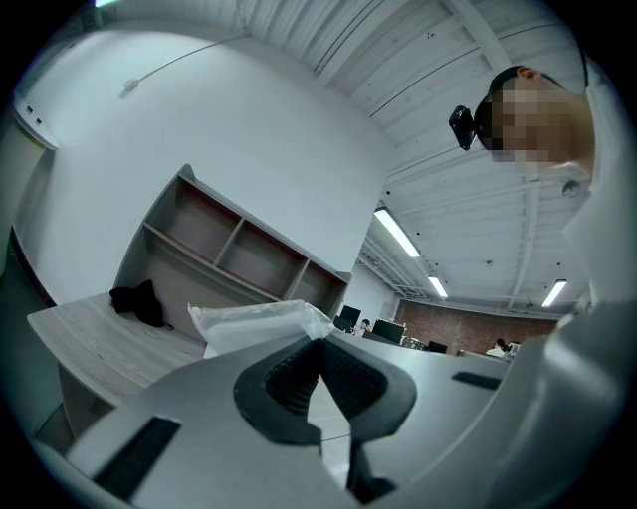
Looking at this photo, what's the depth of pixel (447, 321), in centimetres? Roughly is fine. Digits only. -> 365
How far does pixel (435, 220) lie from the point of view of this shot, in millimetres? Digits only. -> 1959
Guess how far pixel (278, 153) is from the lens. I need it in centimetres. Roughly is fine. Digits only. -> 69
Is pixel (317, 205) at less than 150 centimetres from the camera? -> yes
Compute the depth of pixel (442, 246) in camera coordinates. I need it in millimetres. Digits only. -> 2334
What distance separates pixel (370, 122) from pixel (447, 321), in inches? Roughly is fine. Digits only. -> 216
